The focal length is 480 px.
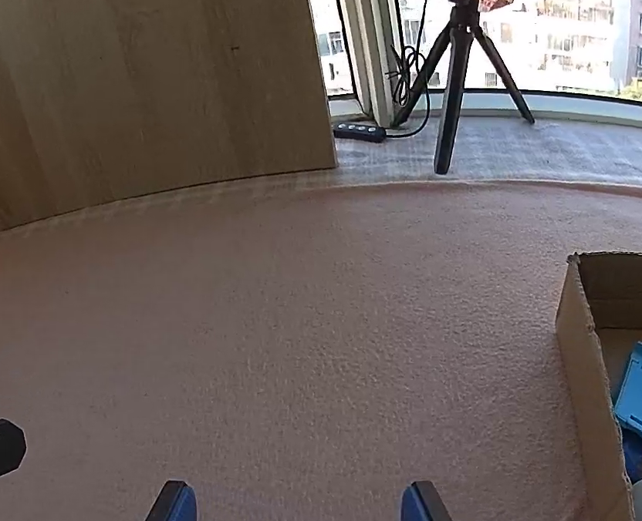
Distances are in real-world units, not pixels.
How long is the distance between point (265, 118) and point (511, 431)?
40.1cm

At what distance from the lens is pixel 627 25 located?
510 mm

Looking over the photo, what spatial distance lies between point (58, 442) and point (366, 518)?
0.234 m

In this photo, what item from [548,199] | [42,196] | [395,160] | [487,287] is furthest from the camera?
[42,196]

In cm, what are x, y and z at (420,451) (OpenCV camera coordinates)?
(5.8, 10.7, 25.2)

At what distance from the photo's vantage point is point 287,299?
14.55 inches

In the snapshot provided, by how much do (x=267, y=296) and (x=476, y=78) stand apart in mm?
451

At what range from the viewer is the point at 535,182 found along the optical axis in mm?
447

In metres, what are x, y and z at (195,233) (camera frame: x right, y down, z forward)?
(-0.125, -0.030, 0.471)

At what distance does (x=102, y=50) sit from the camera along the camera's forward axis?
1.570 feet

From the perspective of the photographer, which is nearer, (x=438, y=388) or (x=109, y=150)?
(x=438, y=388)

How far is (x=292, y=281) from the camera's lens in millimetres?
385

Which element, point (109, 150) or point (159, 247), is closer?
point (159, 247)

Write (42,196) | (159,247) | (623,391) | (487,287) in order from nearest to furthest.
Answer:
(623,391) < (487,287) < (159,247) < (42,196)

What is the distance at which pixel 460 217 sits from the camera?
0.418 metres

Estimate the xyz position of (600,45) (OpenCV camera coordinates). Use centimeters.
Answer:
(38.6, -32.6, 53.9)

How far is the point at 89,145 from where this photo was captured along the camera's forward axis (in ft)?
1.772

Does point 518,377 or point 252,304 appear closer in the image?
point 518,377

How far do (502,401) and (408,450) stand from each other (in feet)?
0.223

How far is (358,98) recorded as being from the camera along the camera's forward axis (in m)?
0.625

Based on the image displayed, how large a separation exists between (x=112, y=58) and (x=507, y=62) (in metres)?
0.498

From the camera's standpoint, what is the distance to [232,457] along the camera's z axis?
0.878 ft

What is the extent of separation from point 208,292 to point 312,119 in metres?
0.227
